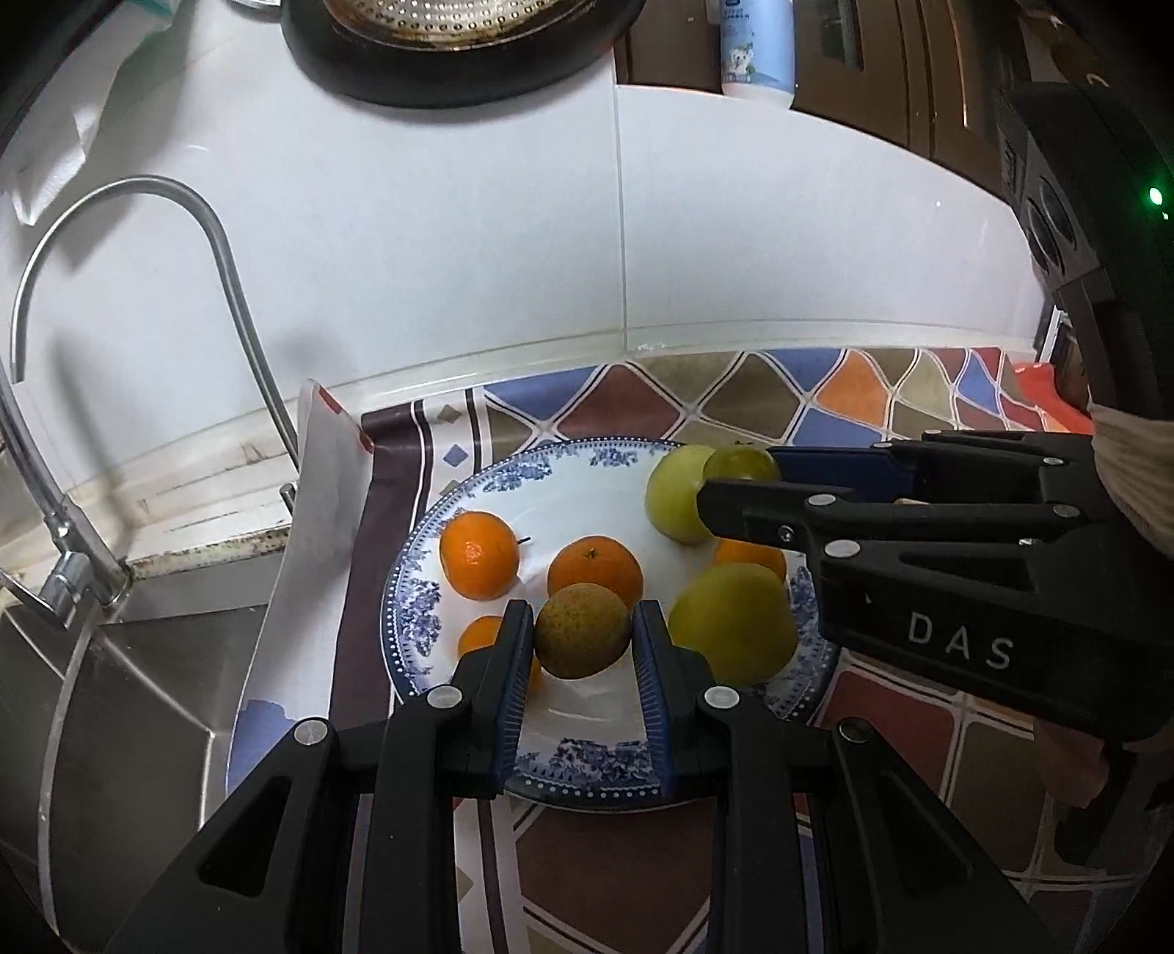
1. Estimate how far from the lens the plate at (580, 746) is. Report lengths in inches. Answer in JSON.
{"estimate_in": 5.7}
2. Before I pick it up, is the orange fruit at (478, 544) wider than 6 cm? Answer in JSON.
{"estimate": false}
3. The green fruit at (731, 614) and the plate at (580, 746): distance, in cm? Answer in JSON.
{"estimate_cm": 7.2}
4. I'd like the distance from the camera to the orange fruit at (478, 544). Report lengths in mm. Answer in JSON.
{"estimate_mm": 190}
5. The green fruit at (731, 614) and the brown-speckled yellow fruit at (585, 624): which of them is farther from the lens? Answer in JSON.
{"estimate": "green fruit"}
